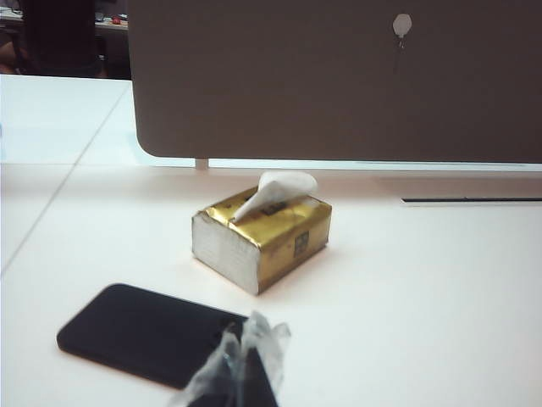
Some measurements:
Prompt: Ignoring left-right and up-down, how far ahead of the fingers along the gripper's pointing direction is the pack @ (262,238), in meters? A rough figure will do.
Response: 0.25 meters

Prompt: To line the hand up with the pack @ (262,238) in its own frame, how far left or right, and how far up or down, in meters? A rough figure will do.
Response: left: 0.01 meters, down: 0.13 meters

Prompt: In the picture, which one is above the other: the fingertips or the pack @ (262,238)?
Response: the pack @ (262,238)

